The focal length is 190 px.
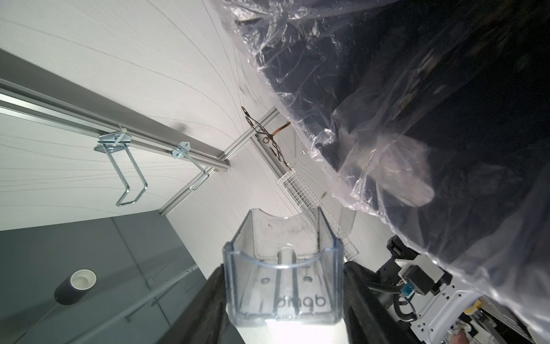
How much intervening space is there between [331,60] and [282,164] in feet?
2.200

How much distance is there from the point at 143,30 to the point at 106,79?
0.347 ft

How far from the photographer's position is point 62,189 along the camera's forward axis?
460 millimetres

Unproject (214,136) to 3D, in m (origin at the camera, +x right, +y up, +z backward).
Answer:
(-0.257, 0.113, -0.738)

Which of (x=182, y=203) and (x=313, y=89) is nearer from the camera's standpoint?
(x=313, y=89)

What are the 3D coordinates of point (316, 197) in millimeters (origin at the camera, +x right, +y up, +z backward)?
(146, -119, -831)

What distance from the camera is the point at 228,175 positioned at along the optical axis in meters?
0.898

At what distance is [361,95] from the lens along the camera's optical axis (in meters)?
0.196

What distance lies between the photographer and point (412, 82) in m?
0.157

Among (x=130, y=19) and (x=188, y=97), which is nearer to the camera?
(x=130, y=19)

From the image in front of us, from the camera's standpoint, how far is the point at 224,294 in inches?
3.38

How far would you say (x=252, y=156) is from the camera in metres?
0.894

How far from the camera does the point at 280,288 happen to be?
85 millimetres

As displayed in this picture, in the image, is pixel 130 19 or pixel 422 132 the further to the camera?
pixel 130 19

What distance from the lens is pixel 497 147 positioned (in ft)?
0.417

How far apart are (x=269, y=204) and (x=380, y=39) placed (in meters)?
0.739

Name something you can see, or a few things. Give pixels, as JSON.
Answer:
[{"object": "clear sharpener tray", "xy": [283, 267]}]

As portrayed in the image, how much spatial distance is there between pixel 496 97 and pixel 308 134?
5.84 inches
